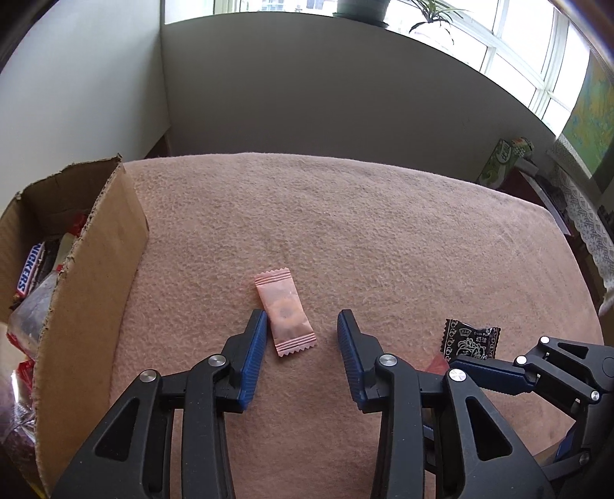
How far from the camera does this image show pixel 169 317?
0.379 feet

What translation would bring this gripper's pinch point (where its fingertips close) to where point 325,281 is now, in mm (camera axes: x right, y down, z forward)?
(14, -19, 12)

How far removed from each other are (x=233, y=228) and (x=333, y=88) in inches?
21.39

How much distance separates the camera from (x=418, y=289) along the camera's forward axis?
146mm

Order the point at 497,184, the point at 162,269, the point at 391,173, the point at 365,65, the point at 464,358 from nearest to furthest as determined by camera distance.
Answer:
the point at 464,358 → the point at 162,269 → the point at 391,173 → the point at 365,65 → the point at 497,184

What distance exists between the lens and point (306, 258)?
0.495 ft

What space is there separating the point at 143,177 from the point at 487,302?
0.327 meters

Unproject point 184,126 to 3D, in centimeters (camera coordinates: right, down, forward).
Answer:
(-33.7, -36.5, 53.7)

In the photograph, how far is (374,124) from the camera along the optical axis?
579mm

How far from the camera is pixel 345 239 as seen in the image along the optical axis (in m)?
0.163

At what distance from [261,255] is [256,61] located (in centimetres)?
54.7

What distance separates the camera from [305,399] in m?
0.101

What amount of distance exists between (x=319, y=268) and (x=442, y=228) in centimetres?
12.7

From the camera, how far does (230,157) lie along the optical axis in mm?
208

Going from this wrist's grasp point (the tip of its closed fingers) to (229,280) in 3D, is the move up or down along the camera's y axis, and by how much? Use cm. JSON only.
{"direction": "up", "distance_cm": 2.0}

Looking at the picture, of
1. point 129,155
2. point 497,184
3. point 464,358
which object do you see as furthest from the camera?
point 497,184

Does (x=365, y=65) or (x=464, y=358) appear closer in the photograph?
(x=464, y=358)

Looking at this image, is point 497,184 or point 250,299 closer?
point 250,299

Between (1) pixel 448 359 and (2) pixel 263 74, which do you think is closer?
(1) pixel 448 359

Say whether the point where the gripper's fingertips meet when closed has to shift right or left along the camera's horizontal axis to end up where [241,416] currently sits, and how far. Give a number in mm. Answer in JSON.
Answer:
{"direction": "left", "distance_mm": 29}

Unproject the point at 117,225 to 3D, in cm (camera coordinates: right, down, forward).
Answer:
(-10.2, -1.6, 9.9)

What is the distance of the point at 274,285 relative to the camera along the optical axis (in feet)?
0.426

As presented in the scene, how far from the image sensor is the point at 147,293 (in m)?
0.122

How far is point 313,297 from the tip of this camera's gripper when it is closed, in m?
0.013

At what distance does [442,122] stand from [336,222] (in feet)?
2.239

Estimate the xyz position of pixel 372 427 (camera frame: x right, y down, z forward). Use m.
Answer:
(0.036, 0.087, 0.093)

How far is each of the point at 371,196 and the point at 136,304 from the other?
0.651 feet
